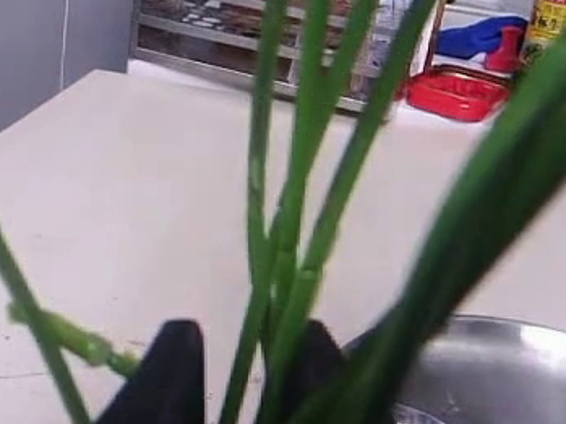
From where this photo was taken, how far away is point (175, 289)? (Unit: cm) 39.9 centimeters
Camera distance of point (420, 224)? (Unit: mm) 515 millimeters
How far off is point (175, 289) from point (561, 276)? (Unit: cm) 23.0 centimeters
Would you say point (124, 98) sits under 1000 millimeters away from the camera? yes
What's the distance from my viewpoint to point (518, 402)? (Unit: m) 0.357 meters
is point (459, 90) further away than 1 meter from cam no
